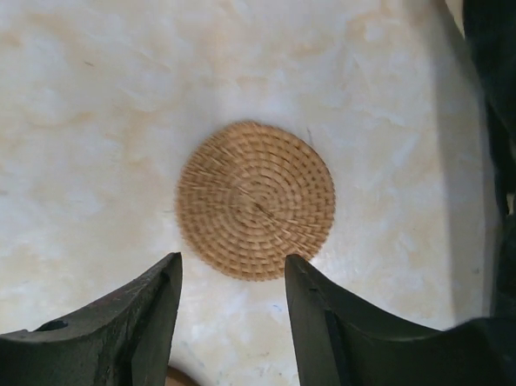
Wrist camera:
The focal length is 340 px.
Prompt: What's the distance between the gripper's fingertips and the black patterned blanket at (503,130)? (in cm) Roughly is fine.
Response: 18 cm away.

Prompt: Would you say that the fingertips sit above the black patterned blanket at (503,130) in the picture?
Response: No.

